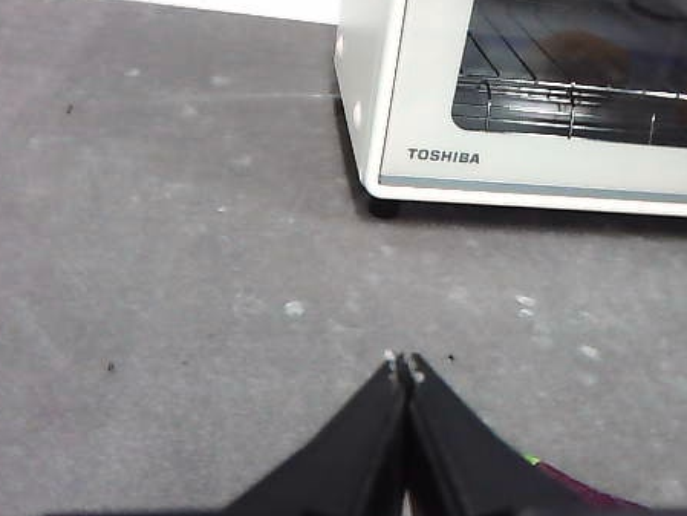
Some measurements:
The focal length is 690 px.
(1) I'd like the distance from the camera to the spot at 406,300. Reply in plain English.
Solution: Close to 13.9 in.
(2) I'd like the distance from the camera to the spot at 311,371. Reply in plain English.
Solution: Close to 12.0 in.
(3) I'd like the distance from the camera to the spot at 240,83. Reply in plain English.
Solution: Close to 22.3 in.
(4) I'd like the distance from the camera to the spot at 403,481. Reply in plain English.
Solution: Close to 4.5 in.
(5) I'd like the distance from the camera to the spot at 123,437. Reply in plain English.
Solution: Close to 10.6 in.
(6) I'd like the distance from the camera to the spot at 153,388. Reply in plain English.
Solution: Close to 11.4 in.
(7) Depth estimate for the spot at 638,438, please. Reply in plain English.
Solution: I'd say 11.5 in.
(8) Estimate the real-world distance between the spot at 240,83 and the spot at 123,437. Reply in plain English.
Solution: They're about 14.3 in apart.
